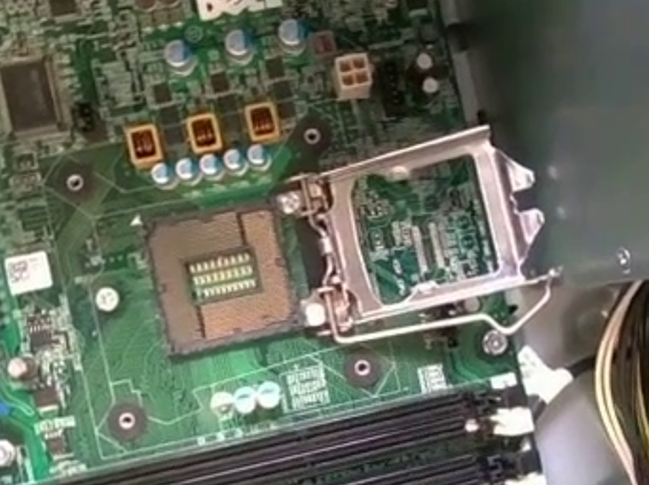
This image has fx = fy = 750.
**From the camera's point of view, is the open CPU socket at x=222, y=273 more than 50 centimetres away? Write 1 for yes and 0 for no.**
0

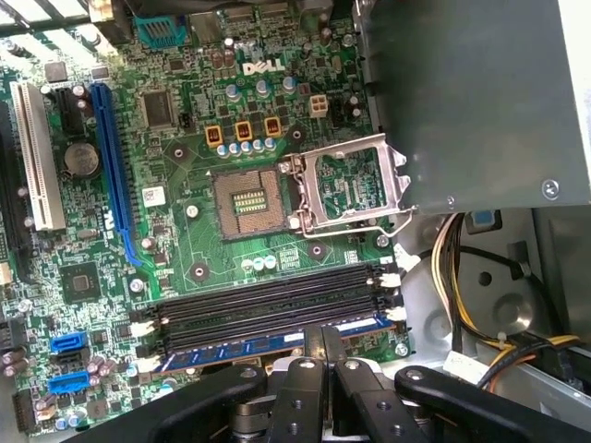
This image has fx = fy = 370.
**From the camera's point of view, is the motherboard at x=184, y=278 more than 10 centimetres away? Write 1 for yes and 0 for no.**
1

